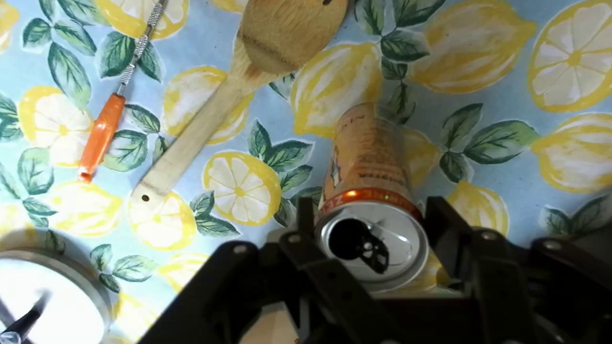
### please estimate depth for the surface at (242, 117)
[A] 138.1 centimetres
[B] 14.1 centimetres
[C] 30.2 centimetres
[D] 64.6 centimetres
[C]

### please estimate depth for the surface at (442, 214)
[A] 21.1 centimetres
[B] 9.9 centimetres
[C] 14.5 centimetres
[C]

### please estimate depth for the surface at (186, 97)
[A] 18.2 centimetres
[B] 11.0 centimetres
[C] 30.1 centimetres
[C]

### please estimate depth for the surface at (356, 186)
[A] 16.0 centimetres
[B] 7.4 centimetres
[A]

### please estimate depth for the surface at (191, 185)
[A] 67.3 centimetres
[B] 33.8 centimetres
[B]

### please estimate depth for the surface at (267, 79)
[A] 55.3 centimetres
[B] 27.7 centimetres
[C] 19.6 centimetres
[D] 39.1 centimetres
[B]

